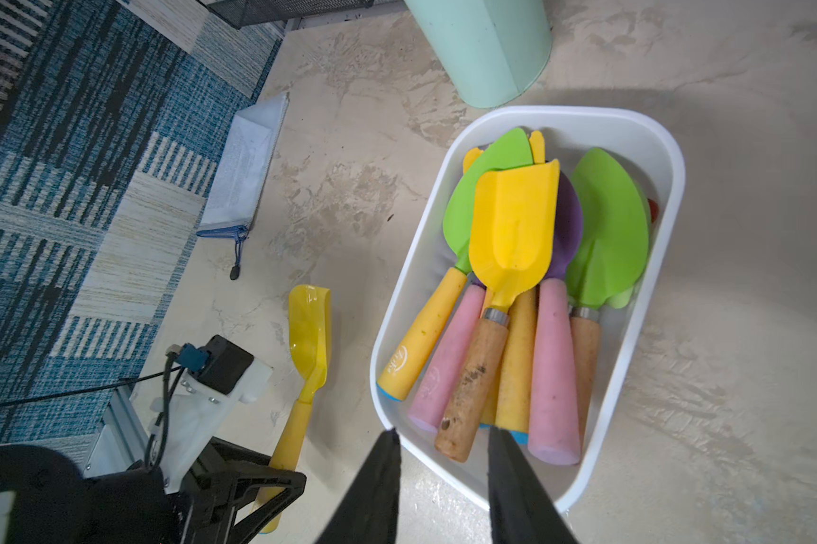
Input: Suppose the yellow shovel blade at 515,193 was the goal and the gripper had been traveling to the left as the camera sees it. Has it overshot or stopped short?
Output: Overshot.
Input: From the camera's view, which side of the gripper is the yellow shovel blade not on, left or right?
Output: Left.
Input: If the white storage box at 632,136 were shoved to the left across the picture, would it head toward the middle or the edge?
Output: The middle.
